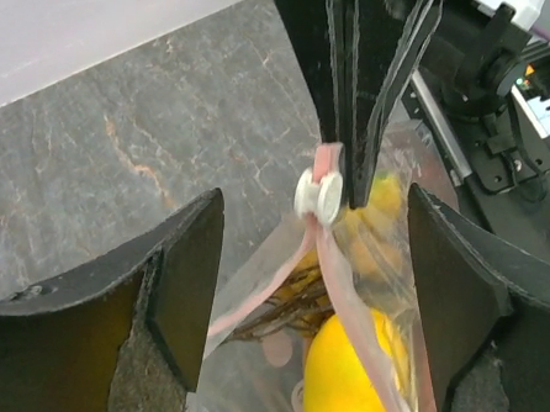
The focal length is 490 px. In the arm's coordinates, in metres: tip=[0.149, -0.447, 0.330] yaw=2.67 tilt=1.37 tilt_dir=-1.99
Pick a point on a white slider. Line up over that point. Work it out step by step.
White slider: pixel (315, 199)
Spot straight below the gripper: (315, 200)
Offset right in the picture: about 0.005 m
Offset up in the picture: about -0.004 m
Picture right, in the arm's axes = (cos(yaw), sin(yaw)) = (cos(2.67), sin(2.67)) = (-0.891, 0.454)
Picture up, in the arm's axes = (-sin(yaw), cos(yaw)) = (-0.454, -0.891)
Move = offset right * picture right + offset up * picture up = 0.005 * (-0.891, 0.454) + (-0.004) * (-0.454, -0.891) = (-0.003, 0.006) m
Goal = tip + move = (0.149, -0.447) + (-0.003, 0.006) = (0.146, -0.441) m
Distance to move = sqrt((-0.003)^2 + 0.006^2) = 0.007 m
Lined up already (within 0.02 m)? 0.007 < 0.02, so yes
